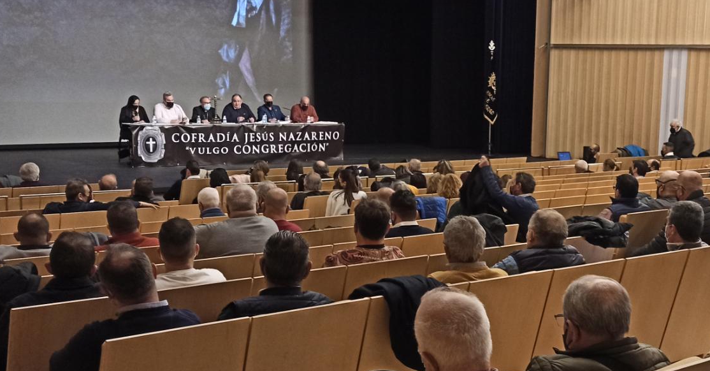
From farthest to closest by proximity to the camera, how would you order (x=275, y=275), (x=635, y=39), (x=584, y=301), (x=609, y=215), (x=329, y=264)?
(x=635, y=39)
(x=609, y=215)
(x=329, y=264)
(x=275, y=275)
(x=584, y=301)

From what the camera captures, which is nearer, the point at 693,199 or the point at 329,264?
the point at 329,264

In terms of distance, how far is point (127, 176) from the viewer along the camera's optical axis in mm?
10795

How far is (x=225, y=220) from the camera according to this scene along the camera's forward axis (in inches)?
171

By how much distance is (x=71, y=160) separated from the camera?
1235 cm

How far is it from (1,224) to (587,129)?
11.3m

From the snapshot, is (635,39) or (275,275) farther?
(635,39)

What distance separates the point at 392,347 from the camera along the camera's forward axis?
2916 mm

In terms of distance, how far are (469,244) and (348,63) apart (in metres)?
14.0

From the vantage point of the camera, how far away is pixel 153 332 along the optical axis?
7.89ft

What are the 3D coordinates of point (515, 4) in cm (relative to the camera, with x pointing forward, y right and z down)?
(1495, 288, -325)

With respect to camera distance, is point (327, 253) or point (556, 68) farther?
point (556, 68)

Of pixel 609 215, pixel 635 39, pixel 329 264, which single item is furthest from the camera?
pixel 635 39

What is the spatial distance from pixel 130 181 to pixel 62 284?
7635mm

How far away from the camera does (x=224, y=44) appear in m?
15.1

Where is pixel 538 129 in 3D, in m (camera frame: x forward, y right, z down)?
(15.19, 3.38, -1.03)

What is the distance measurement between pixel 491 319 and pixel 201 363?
1.19 metres

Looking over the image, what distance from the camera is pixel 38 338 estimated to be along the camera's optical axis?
8.80ft

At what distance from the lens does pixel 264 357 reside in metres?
2.62

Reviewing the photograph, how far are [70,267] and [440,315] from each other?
1621 mm

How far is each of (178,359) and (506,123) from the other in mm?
13439

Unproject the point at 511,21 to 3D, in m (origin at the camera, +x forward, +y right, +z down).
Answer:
(14.98, 2.82, -2.94)

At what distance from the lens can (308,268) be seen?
2894mm
